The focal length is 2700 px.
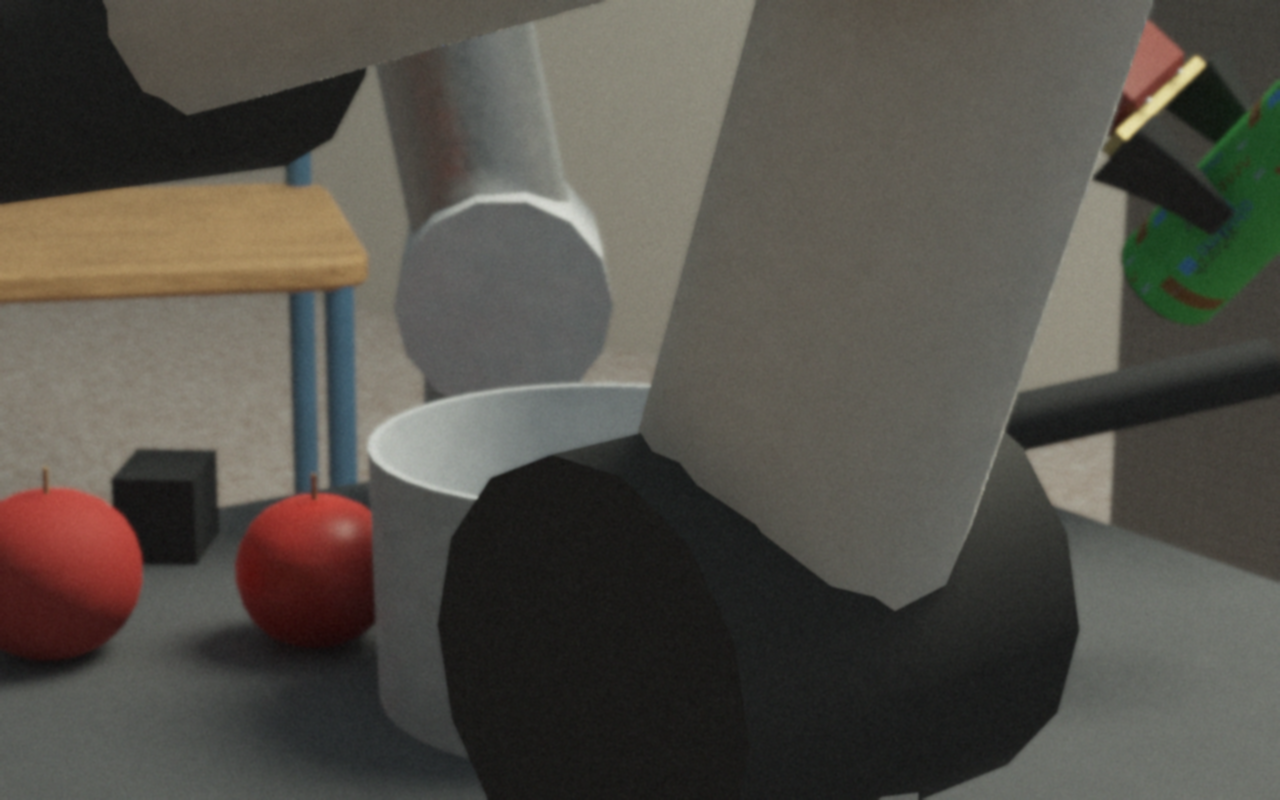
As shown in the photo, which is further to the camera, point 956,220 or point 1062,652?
point 1062,652

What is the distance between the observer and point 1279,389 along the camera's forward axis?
99.9cm

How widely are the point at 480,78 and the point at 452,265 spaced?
80 mm

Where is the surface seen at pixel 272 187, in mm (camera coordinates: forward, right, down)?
(2828, -385, -222)

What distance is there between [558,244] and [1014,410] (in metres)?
0.241

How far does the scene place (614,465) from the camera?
569mm

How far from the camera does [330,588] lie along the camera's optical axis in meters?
1.012

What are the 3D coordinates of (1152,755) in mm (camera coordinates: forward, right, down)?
(939, 178, 124)

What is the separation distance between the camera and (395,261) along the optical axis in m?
4.306

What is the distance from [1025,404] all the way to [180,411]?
2858 millimetres

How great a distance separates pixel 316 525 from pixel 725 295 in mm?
489

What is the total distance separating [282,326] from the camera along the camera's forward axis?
4.248 meters

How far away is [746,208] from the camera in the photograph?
1.788 ft

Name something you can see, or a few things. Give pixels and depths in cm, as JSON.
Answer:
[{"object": "block", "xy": [169, 503], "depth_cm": 113.2}]

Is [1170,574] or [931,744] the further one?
[1170,574]

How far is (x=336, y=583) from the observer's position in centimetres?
101.2

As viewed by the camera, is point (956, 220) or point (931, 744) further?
point (931, 744)

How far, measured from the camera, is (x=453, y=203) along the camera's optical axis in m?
1.152
